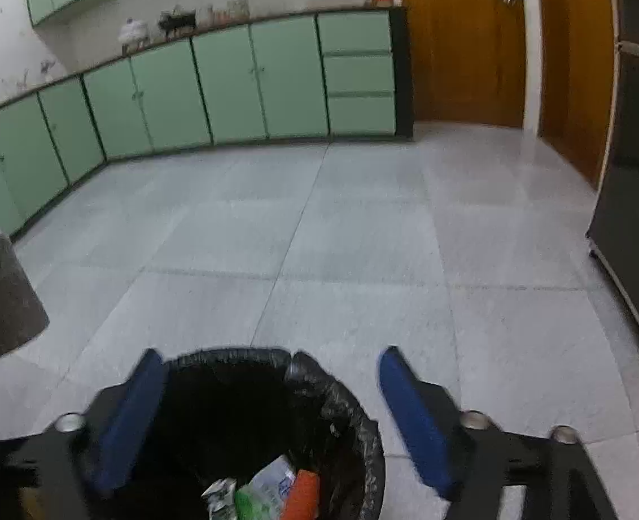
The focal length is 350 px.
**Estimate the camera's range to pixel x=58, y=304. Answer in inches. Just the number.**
38.3

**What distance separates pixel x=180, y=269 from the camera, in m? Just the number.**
1.089

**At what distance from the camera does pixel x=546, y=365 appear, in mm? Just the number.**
679

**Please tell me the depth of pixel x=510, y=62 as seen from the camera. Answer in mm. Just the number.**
1903

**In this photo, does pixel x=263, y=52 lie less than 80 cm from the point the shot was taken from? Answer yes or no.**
no

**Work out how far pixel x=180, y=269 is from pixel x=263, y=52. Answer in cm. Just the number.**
130.5

